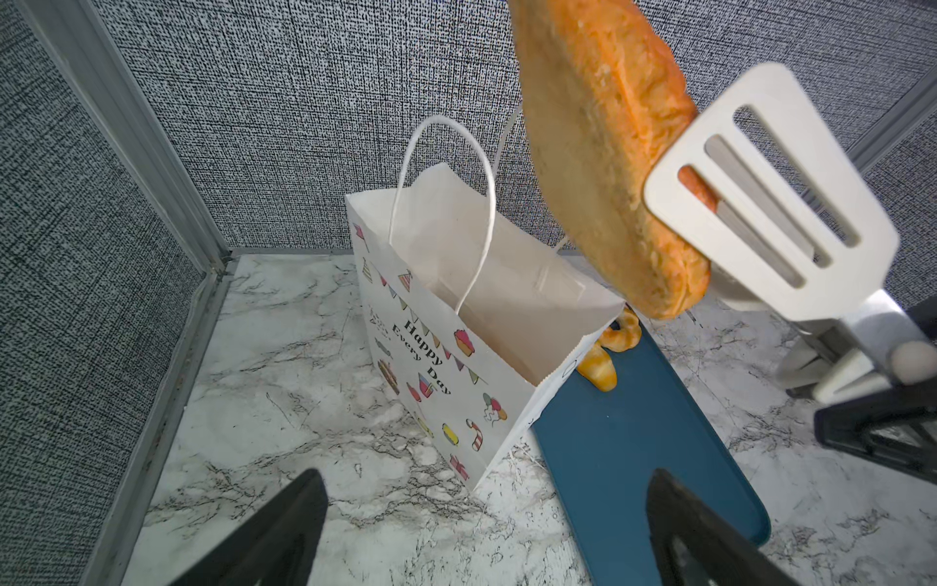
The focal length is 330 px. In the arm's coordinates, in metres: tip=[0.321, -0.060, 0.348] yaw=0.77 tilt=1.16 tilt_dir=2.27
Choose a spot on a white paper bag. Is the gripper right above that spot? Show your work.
White paper bag: pixel (476, 363)
Going straight down, the gripper lands at: (428, 563)
Offset right in the image ≈ 0.015 m
Offset up in the image ≈ 0.094 m
Image right, in the arm's axes = (cos(yaw), sin(yaw)) = (cos(0.77), sin(0.77)) = (0.718, 0.696)
Image up, in the arm's axes = (-sin(yaw), cos(yaw)) = (-0.696, 0.718)
Move = offset right · image right + offset up · image up = 0.015 · (0.718, 0.696) + 0.094 · (-0.696, 0.718) = (-0.055, 0.078) m
New position = tip + move = (0.321, -0.060) + (-0.055, 0.078) = (0.266, 0.018) m
Distance to move = √((-0.055)² + 0.078²) = 0.095 m
Lined up (within 0.02 m)? 0.095 ≥ 0.02, so no
